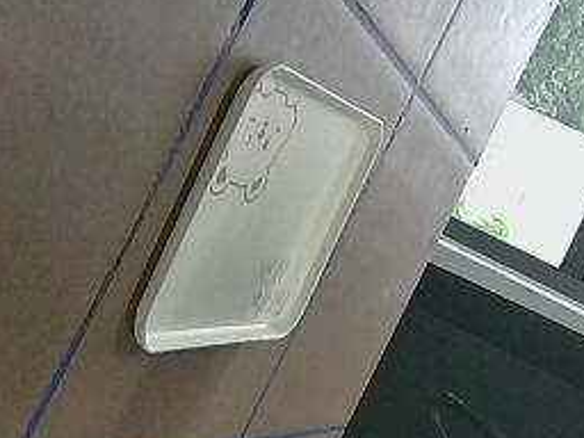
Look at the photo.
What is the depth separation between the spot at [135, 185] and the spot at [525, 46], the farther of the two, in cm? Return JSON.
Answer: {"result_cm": 72.0}
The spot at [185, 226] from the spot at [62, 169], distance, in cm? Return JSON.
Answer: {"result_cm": 15.6}
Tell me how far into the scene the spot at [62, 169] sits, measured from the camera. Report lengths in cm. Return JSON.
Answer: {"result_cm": 59.4}
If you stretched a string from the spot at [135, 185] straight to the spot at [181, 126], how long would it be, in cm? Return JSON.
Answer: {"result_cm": 4.9}
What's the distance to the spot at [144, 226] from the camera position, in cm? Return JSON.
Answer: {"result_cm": 70.2}
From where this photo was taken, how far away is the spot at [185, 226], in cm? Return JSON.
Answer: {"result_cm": 73.7}
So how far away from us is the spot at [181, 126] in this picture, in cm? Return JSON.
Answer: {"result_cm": 68.6}
